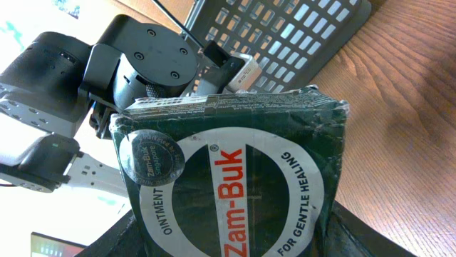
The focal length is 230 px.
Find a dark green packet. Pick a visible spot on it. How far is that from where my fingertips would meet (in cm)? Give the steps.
Where the fingertips would meet: pixel (225, 212), depth: about 9.5 cm
Dark green packet: pixel (230, 157), depth: about 6.1 cm
Forward = object depth - fingertip depth = 6.1 - 9.5 = -3.4 cm
Right of the fingertips: about 0.1 cm
Down from the fingertips: about -2.7 cm
Distance = sqrt(forward^2 + right^2 + down^2) = sqrt((-3.4)^2 + 0.1^2 + (-2.7)^2) = 4.3 cm
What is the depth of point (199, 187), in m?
0.064
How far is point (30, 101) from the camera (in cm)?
18.4
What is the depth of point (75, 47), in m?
0.215
